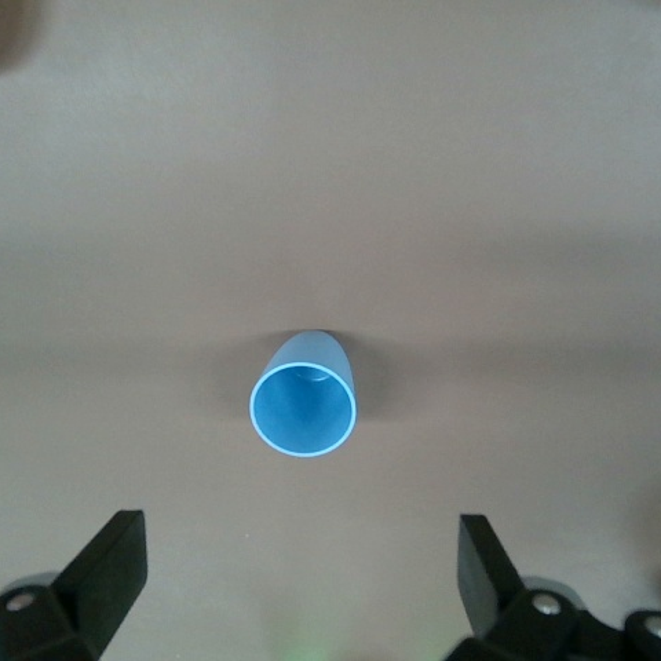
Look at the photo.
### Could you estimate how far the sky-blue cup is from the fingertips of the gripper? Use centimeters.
30.4 centimetres

